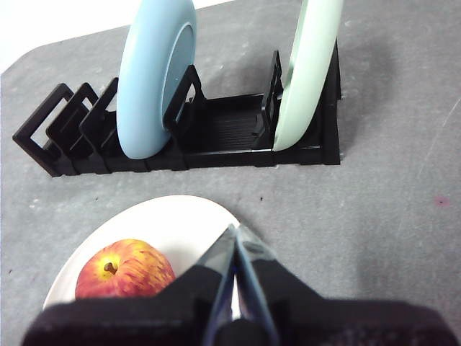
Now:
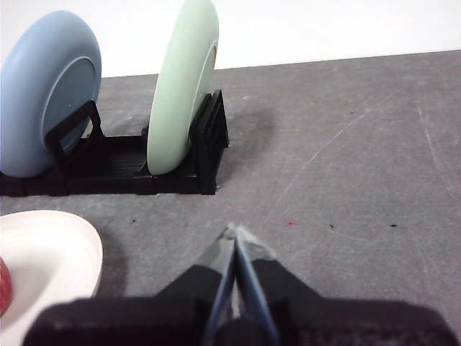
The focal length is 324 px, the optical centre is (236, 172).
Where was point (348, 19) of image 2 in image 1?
out of view
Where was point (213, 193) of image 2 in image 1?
[338, 163]
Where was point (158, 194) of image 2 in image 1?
[278, 165]
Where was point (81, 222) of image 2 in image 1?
[218, 208]
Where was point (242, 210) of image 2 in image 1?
[378, 184]
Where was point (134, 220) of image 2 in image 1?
[261, 198]
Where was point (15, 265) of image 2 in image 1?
[166, 249]
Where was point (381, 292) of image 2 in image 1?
out of view
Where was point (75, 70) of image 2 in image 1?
[179, 43]
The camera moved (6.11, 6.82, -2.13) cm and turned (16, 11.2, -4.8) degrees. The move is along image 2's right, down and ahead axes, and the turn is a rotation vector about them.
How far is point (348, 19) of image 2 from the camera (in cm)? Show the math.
In image 1: out of view, so can't triangulate
Depth by eye ≈ 67.3 cm
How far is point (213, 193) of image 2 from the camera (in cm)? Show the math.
In image 1: (338, 163)
Lens distortion: small
With the camera's turn undone = (338, 163) rotated by (-16, -11.2, 4.8) degrees = (270, 260)
Shift in y = 260 − 193 = 67 px
Pixels from centre = 260 − 172 = 88 px
Depth = (focal length × move down − pixels from centre × move ahead) ÷ shift = (324 × 6.82 − 88 × (-2.13)) ÷ 67 = (2209.68 − (-187.44)) ÷ 67 = 2397.12 ÷ 67 = 35.8 cm
